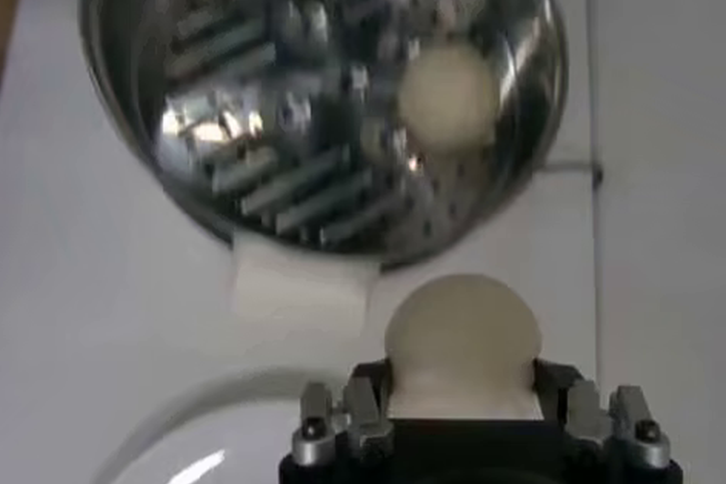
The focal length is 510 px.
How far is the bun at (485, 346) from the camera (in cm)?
23.4
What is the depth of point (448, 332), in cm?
22.6
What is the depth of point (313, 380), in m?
0.482
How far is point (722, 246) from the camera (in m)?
0.632
